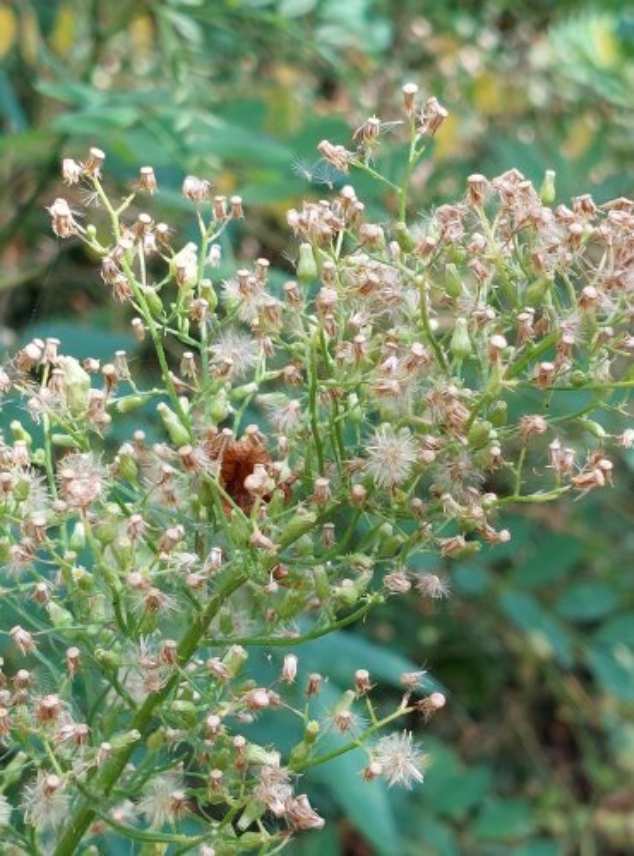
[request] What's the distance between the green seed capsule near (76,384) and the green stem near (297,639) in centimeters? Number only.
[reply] 4
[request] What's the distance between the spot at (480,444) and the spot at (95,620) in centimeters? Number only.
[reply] 5
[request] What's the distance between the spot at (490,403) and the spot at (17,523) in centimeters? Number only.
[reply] 5
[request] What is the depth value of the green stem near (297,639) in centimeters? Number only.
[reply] 26
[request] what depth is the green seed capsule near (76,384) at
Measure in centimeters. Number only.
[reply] 27
